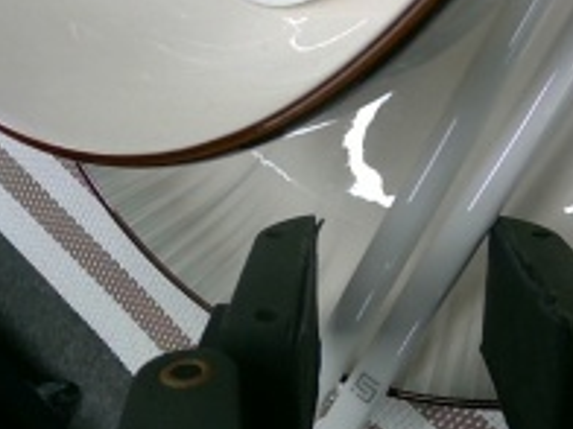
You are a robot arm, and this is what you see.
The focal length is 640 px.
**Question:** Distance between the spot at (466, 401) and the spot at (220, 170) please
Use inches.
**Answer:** 3.1

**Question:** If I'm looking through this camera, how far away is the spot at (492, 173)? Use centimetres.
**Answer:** 9.8

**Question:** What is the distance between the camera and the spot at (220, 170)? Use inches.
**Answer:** 5.9

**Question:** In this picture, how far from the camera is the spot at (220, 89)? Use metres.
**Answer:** 0.101

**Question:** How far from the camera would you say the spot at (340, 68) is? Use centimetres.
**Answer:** 6.3

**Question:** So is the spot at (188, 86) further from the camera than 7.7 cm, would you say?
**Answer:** yep

